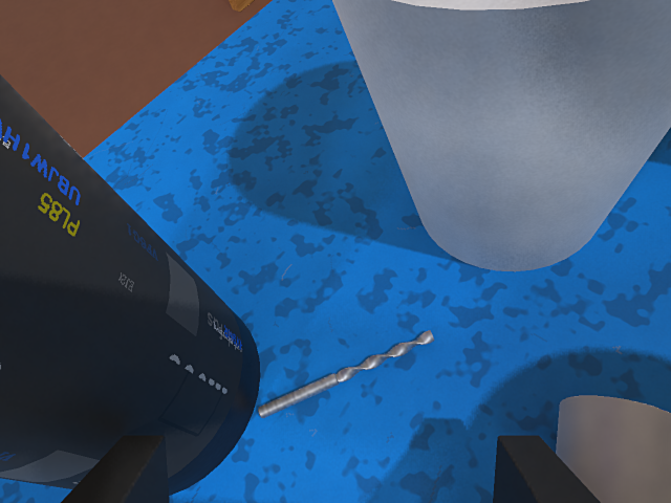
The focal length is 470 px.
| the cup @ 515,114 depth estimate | 8.7 cm |
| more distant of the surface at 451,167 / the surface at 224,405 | The surface at 224,405 |
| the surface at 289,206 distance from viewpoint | 19.2 cm |
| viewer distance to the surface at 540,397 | 13.2 cm |
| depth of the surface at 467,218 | 13.0 cm |
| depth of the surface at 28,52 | 233.0 cm |
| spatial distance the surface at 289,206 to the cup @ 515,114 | 11.8 cm |
